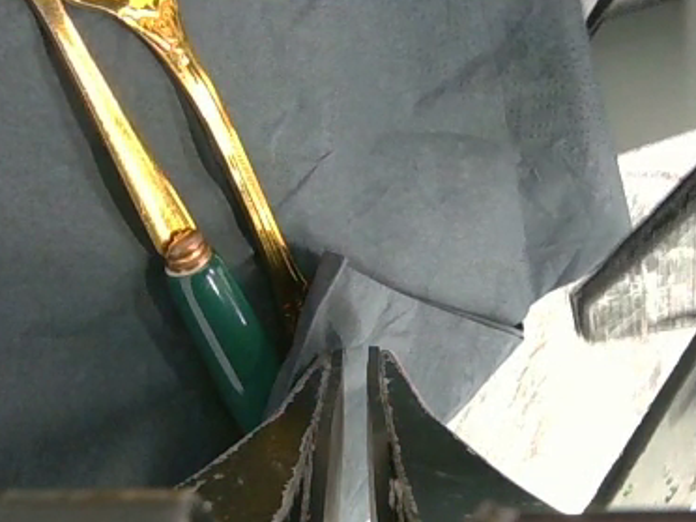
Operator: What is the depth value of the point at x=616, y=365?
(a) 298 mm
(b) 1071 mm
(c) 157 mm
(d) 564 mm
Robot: (a)
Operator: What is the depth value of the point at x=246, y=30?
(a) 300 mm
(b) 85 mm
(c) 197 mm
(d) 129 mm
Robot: (d)
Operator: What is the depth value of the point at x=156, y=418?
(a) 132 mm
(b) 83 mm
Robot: (a)
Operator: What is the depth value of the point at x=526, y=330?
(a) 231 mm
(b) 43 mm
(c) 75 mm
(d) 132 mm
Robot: (a)
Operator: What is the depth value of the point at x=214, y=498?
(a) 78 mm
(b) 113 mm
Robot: (a)
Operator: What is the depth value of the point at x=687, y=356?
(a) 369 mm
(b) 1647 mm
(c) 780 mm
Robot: (a)
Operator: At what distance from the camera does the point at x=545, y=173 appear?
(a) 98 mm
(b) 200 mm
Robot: (b)
